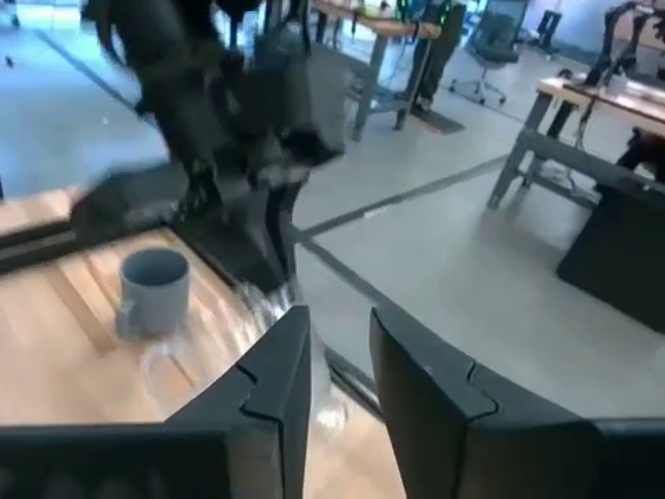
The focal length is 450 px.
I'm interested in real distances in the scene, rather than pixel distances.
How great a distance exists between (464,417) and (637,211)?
2.61m

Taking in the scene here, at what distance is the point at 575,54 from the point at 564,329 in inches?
155.31

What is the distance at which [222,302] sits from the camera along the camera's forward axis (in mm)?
656

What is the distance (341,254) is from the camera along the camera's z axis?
233.8 centimetres

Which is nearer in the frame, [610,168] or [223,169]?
[223,169]

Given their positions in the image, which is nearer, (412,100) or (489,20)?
(412,100)

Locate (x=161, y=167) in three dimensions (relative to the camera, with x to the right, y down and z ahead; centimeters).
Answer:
(-7.7, -3.7, 19.8)

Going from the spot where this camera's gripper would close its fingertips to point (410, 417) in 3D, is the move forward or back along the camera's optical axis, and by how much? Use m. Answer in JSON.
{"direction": "back", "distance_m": 0.027}

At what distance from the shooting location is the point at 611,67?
2581mm

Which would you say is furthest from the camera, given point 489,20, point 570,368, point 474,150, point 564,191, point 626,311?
point 489,20

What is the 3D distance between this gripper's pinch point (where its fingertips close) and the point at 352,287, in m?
2.04

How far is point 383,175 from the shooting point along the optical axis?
10.515 feet

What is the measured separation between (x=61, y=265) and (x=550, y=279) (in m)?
2.53

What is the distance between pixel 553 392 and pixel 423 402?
210.3cm

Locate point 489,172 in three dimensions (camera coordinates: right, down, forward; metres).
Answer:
(1.235, -0.608, 3.628)

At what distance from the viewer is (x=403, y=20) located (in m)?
3.35

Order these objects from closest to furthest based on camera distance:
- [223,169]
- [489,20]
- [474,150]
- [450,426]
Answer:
1. [450,426]
2. [223,169]
3. [474,150]
4. [489,20]

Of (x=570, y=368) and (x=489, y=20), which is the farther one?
(x=489, y=20)

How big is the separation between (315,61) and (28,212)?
0.70m

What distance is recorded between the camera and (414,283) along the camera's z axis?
2.28m

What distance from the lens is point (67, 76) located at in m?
3.52

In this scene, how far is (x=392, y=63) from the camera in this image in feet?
13.82

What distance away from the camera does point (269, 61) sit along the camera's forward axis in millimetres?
223

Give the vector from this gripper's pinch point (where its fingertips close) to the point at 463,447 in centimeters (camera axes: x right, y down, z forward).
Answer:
(1.4, 0.9, -4.6)

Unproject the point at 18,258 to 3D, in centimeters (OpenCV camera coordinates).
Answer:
(-44.8, 1.3, 61.7)

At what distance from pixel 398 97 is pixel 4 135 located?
3042 mm

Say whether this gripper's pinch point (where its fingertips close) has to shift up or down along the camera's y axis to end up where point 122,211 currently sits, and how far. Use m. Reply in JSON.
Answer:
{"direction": "up", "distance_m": 0.034}
